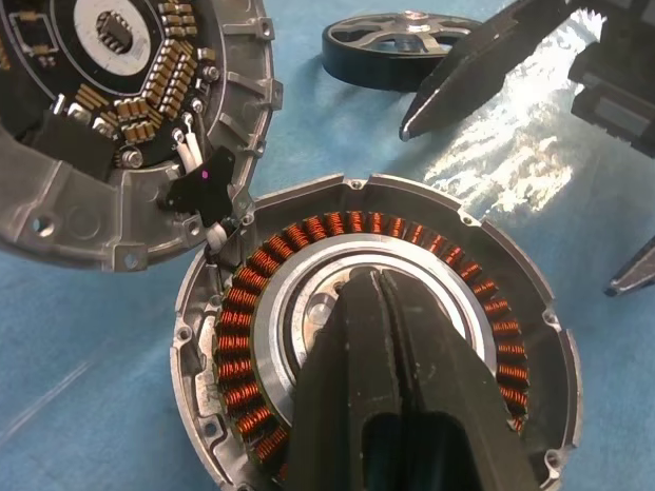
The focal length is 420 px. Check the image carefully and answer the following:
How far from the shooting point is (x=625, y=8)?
0.126 meters

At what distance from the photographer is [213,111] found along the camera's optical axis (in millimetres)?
99

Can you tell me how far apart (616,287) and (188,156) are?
0.348 ft

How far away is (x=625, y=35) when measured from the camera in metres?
0.130

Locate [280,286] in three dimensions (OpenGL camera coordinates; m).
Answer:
(-0.012, -0.010, -0.101)

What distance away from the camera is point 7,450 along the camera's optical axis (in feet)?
0.323

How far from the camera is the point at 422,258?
113mm

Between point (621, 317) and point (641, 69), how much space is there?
88 mm

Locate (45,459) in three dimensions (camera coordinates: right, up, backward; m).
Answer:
(-0.068, -0.052, -0.098)

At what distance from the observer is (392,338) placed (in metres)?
0.072

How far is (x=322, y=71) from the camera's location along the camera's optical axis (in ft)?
0.693

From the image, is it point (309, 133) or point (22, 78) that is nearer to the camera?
point (22, 78)

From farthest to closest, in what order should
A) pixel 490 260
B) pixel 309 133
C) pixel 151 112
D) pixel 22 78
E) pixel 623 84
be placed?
pixel 309 133 → pixel 623 84 → pixel 490 260 → pixel 151 112 → pixel 22 78

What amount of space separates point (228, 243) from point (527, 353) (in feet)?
0.264

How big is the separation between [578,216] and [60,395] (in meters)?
0.204

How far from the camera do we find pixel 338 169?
172mm

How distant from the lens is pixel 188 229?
0.296 ft

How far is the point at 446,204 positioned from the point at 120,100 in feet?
0.280

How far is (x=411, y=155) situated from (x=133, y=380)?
14.0 centimetres

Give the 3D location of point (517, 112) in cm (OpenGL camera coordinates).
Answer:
(10.2, 7.2, -21.8)

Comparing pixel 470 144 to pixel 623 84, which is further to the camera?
pixel 470 144

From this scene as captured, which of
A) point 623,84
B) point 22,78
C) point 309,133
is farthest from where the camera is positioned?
point 309,133

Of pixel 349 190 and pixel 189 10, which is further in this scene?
pixel 349 190
